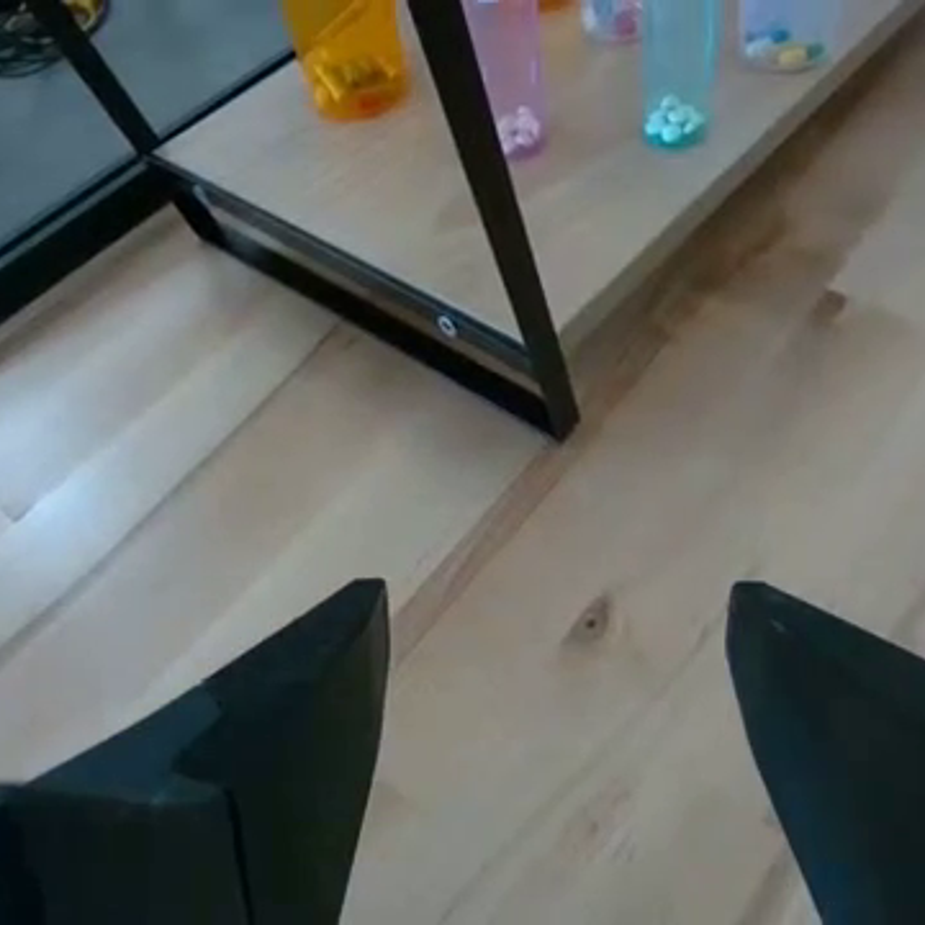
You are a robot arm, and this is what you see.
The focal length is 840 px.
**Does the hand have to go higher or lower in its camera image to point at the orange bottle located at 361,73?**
up

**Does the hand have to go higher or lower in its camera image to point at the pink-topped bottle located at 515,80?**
up

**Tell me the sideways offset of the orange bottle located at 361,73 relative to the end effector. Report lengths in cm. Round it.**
6 centimeters left

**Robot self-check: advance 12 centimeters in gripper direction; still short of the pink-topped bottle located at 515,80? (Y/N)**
Y

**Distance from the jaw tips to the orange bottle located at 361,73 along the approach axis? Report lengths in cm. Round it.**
24 centimeters

